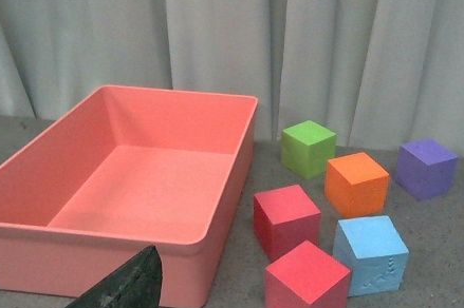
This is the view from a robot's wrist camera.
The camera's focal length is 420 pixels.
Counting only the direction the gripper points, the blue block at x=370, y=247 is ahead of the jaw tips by 26.6 centimetres.
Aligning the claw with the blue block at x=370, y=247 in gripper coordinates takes 6.9 centimetres to the right and 20.2 centimetres down.
